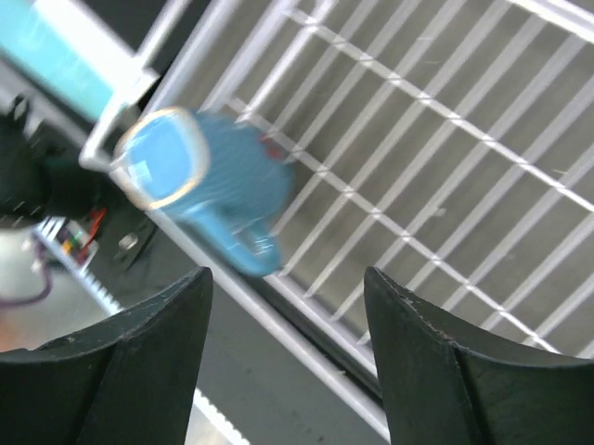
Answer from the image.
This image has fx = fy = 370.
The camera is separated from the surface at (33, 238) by 431 millimetres.
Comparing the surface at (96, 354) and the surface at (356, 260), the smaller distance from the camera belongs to the surface at (96, 354).
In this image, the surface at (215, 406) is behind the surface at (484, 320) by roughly 70 millimetres.
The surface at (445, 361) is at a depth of 71 millimetres.
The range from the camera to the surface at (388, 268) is 306 millimetres.
